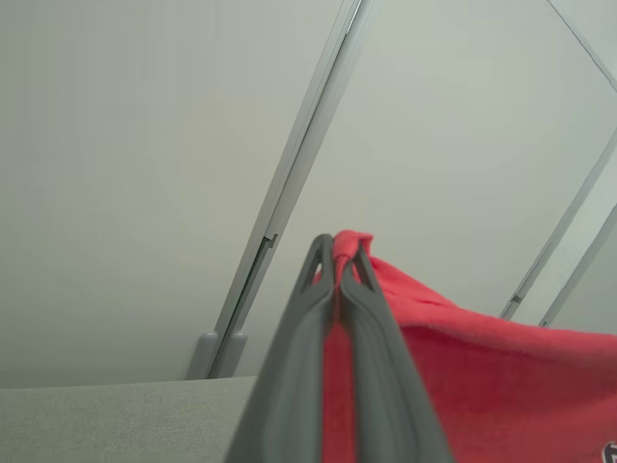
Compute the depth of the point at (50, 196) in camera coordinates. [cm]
52.7 centimeters.
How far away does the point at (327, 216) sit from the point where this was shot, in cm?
72.1 centimeters.
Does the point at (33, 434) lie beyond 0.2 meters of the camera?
Yes.
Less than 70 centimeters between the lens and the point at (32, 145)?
Yes.
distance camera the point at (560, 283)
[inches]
46.5 inches.
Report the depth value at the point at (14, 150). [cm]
48.7 centimeters.
